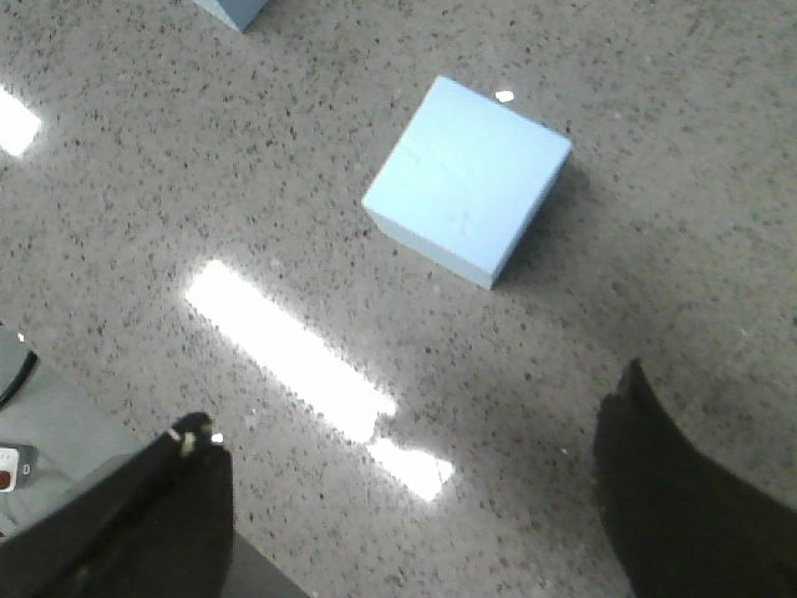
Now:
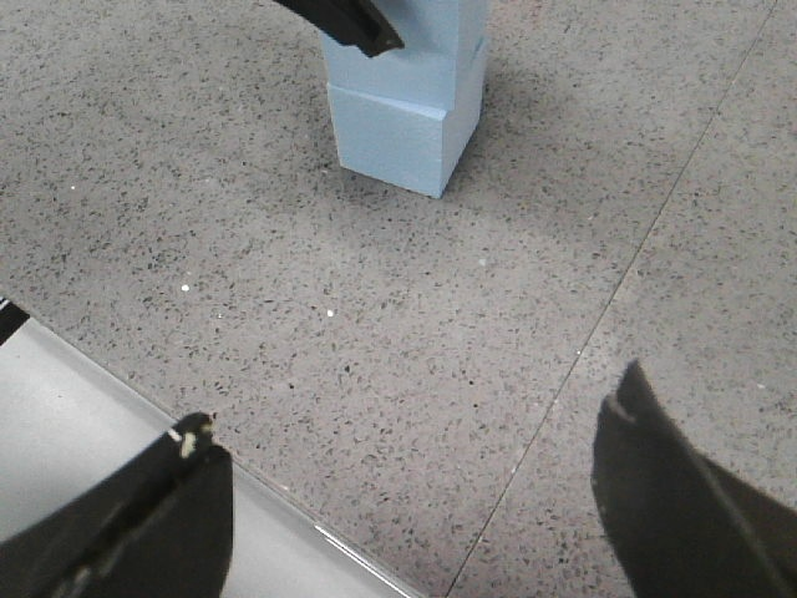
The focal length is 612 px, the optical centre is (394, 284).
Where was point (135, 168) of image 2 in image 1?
[159, 223]
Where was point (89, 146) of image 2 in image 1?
[108, 188]
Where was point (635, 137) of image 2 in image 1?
[745, 218]
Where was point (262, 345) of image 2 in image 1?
[295, 455]
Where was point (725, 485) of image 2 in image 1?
on the gripper
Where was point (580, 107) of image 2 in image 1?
[684, 164]
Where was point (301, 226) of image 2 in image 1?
[336, 314]
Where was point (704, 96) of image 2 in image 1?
out of view
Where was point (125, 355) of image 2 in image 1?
hidden
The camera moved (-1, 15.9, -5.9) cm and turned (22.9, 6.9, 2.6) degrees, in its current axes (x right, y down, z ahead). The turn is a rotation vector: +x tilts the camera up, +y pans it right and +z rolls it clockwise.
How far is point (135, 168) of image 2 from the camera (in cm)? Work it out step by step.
Match in image 1: (159, 223)
Lens distortion: small
Without the rotation = (159, 223) rotated by (-22.9, -6.9, -2.6) degrees = (59, 492)
Parallax in y = 492 − 168 = 324 px
Pixels from centre = 492 − 284 = 208 px
Depth = (focal length × move down − pixels from centre × move ahead) ÷ parallax = (612 × 15.9 − 208 × (-5.9)) ÷ 324 = (9730.8 − (-1227.2)) ÷ 324 = 10958 ÷ 324 = 33.8 cm
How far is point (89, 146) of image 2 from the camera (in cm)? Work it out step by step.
Match in image 1: (108, 188)
Lens distortion: small
Without the rotation = (108, 188) rotated by (-22.9, -6.9, -2.6) degrees = (5, 455)
Parallax in y = 455 − 146 = 309 px
Pixels from centre = 455 − 284 = 171 px
Depth = (focal length × move down − pixels from centre × move ahead) ÷ parallax = (612 × 15.9 − 171 × (-5.9)) ÷ 309 = (9730.8 − (-1008.9)) ÷ 309 = 10739.7 ÷ 309 = 34.8 cm
